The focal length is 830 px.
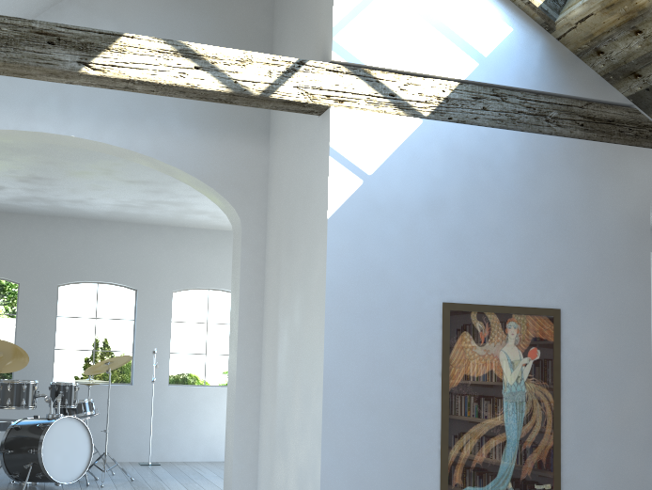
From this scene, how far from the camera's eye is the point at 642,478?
188 inches

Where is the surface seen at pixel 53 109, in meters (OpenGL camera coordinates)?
(-1.70, 0.84, -5.22)

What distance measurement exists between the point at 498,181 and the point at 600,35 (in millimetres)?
991

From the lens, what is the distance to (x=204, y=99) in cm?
440

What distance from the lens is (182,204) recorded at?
9.13 meters

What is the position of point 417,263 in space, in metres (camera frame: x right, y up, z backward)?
(0.49, -0.10, -4.49)

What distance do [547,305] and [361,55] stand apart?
1.73 meters

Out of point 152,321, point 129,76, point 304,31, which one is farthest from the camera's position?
point 152,321

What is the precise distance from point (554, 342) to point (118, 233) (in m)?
6.87

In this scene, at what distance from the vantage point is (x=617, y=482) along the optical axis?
4715 mm

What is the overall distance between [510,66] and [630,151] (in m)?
0.92

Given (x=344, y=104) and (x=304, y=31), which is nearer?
(x=344, y=104)

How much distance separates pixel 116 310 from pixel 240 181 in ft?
17.4

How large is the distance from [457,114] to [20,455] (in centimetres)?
526

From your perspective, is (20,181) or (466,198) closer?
(466,198)

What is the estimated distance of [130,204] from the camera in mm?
9208

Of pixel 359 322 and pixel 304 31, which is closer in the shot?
pixel 359 322

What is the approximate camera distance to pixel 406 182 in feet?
14.9

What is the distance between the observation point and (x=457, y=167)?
464 cm

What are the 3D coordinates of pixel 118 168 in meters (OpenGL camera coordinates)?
(-1.87, 0.69, -7.54)

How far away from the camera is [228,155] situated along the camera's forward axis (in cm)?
555

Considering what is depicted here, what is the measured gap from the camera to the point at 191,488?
8.00 meters

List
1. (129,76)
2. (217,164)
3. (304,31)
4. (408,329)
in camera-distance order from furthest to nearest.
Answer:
1. (217,164)
2. (304,31)
3. (408,329)
4. (129,76)
